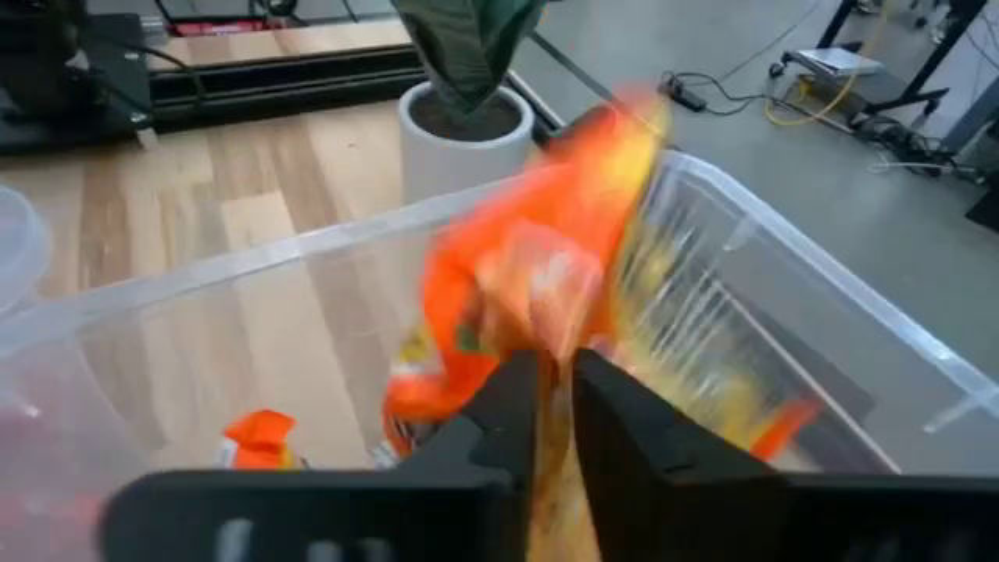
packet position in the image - (537, 273)
